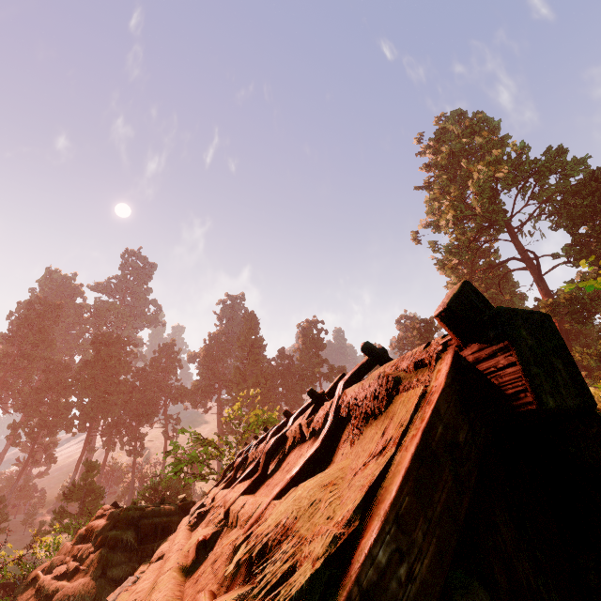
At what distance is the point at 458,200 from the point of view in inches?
1670

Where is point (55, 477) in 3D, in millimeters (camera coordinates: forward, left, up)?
(76250, 62072, -44916)

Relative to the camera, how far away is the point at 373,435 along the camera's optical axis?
203 centimetres

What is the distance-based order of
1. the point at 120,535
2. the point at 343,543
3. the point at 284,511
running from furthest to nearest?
the point at 120,535 → the point at 284,511 → the point at 343,543

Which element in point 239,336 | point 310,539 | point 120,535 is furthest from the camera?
point 239,336

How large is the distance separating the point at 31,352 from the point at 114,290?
2729cm

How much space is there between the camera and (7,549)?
125 ft

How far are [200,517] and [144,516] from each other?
748 cm

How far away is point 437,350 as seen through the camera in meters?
2.10

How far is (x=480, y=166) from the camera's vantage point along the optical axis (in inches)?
1315

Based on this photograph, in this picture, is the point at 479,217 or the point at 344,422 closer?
the point at 344,422

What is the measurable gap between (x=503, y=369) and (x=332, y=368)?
5551 cm

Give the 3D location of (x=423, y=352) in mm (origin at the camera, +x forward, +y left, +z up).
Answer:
(2240, -921, -389)

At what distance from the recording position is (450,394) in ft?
5.65

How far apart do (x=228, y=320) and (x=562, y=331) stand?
63.0 metres

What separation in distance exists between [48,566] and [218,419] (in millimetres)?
52618

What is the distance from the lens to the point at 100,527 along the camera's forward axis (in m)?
12.2

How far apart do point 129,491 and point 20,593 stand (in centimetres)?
4863

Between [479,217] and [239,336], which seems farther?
[239,336]

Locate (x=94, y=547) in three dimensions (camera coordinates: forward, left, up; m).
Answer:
(11.33, 7.77, -9.29)

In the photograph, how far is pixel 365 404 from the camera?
232 cm

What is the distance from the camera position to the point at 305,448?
3381mm
